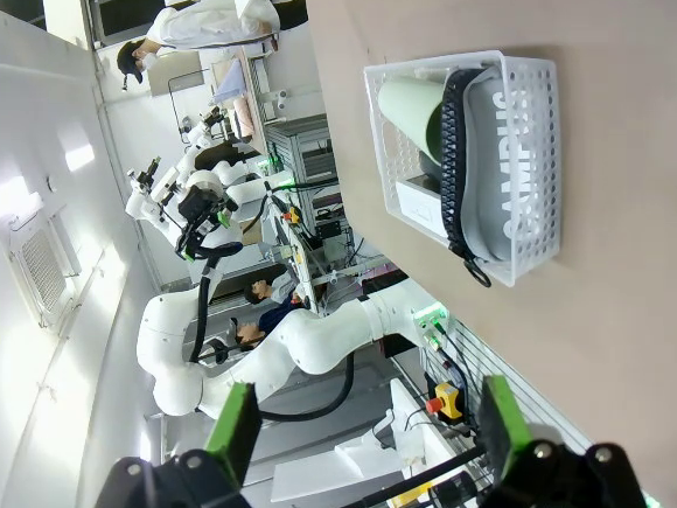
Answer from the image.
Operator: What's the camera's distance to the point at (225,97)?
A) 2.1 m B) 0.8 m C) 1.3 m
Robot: A
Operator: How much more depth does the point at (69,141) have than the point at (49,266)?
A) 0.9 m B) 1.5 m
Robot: A
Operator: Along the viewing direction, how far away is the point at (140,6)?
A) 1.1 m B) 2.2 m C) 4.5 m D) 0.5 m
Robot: C
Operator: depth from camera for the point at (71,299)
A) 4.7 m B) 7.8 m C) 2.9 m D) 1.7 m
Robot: C
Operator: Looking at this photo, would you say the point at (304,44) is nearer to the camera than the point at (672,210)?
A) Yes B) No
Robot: B
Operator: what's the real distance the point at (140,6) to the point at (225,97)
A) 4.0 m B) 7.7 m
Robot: A
